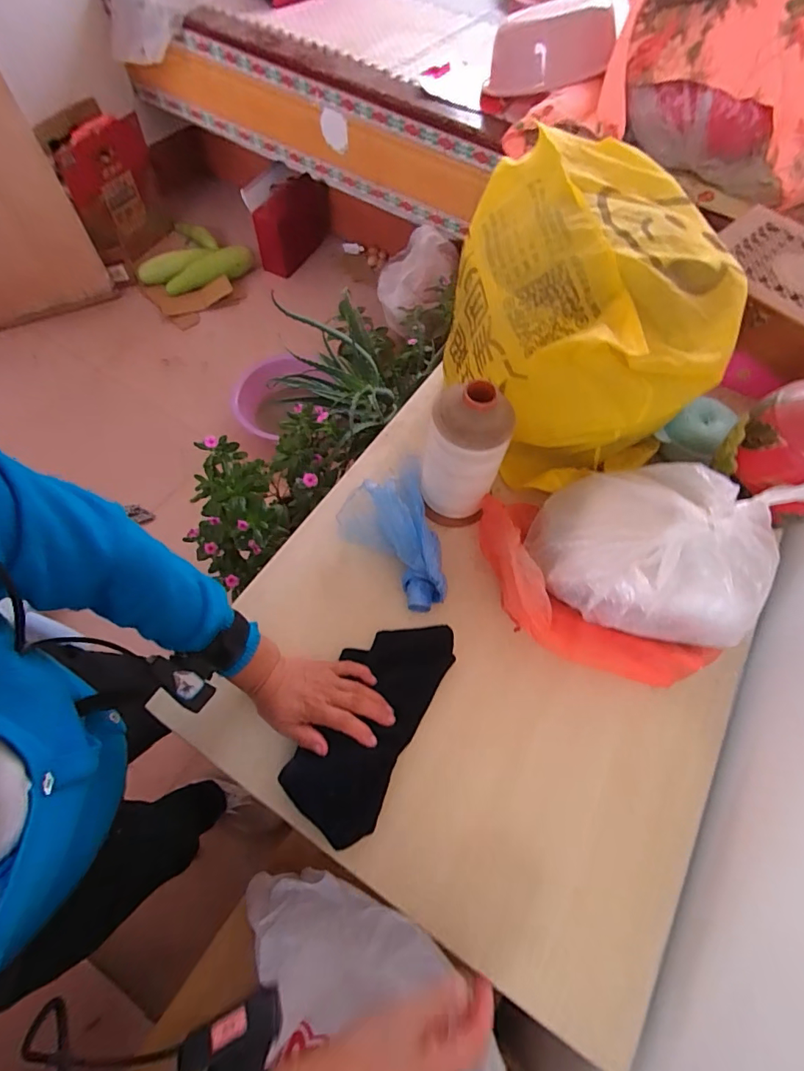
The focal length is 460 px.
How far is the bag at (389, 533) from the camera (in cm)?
62.1
